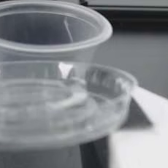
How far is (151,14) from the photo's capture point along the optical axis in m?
0.584

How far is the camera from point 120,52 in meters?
0.513

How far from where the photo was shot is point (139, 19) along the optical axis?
23.02 inches

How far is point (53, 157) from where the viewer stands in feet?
1.203

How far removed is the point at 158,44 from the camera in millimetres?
535

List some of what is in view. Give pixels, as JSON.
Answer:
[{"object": "lid", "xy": [26, 104]}, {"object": "cup", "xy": [39, 33]}]

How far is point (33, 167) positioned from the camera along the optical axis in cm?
35.6

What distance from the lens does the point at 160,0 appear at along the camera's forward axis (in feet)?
2.127
